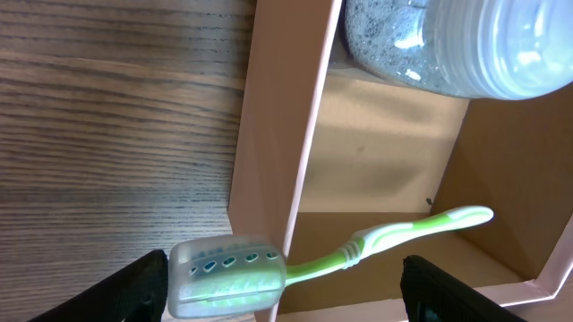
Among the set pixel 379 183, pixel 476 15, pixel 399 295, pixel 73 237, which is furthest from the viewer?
pixel 379 183

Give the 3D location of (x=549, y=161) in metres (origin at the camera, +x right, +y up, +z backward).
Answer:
(0.163, 0.000, -0.179)

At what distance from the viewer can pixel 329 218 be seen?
8.72 inches

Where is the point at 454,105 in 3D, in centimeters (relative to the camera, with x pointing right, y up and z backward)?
(13.3, 4.5, -23.1)

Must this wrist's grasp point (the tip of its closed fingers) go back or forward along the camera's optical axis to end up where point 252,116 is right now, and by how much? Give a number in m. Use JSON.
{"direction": "forward", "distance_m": 0.058}

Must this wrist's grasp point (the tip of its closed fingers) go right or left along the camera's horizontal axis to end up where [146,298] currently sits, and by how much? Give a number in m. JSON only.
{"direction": "left", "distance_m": 0.039}

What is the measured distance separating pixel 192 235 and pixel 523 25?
199 millimetres

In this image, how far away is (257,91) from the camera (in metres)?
0.148

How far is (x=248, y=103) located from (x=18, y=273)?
0.173 metres

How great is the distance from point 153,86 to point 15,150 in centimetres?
7.8

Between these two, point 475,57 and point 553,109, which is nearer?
point 475,57

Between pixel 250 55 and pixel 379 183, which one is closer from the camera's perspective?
pixel 250 55

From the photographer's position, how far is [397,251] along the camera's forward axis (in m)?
0.193

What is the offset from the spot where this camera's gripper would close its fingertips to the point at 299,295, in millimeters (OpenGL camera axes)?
(7, -30, -43)

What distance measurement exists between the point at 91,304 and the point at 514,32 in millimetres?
111

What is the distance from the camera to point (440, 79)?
8.5 centimetres

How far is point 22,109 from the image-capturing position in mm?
146

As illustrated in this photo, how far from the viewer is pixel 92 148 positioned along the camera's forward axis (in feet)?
0.534

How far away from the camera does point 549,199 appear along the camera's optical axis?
17.7 cm

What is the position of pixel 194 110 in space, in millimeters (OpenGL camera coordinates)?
(-55, 31, -173)

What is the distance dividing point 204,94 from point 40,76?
79 mm

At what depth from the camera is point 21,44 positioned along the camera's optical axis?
0.451 ft

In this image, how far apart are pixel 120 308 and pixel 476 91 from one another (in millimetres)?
109

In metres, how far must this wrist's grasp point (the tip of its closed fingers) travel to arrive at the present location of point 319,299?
0.057

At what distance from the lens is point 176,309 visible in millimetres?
86

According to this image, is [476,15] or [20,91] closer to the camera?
[476,15]

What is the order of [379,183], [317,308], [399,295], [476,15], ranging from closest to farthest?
[476,15] → [317,308] → [399,295] → [379,183]
